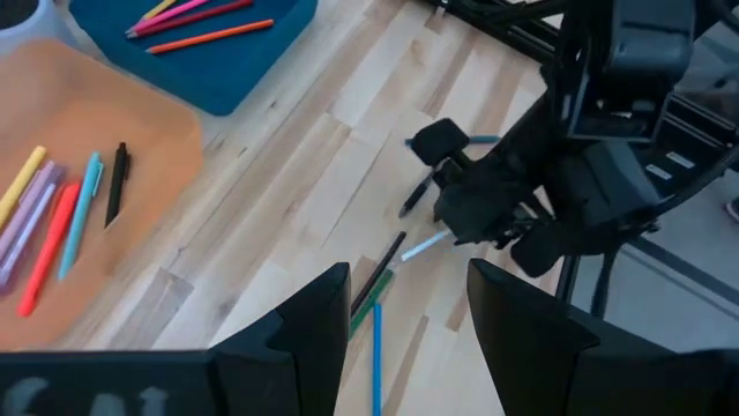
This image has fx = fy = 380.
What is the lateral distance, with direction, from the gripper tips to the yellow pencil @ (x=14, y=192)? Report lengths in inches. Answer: Probably 14.2 inches to the left.
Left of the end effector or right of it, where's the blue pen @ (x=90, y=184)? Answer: left
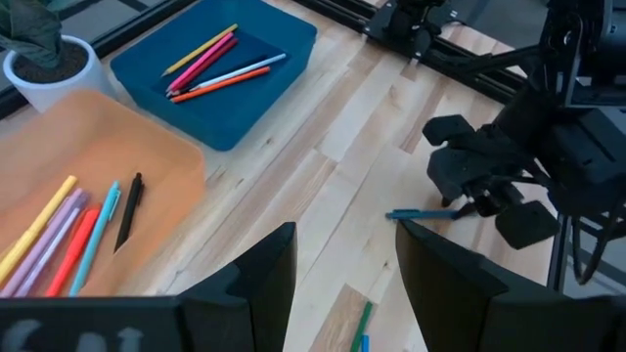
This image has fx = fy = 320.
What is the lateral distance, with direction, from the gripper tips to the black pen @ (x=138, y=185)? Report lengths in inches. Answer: Probably 9.1 inches to the left.
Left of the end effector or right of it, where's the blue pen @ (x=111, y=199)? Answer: left
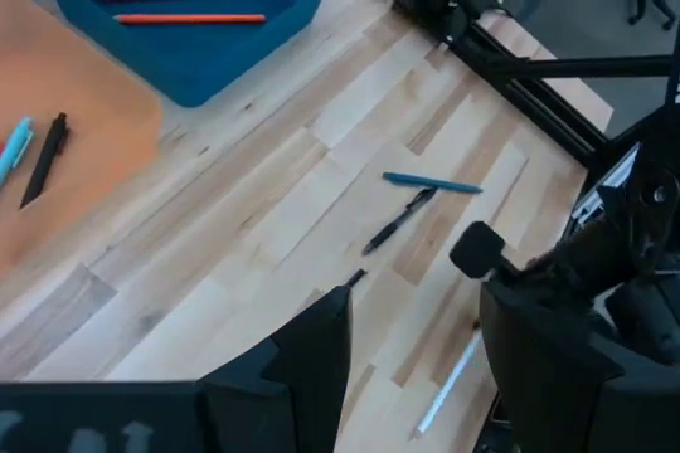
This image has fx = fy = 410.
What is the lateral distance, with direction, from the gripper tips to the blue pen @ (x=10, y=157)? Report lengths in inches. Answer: Probably 12.9 inches to the left.
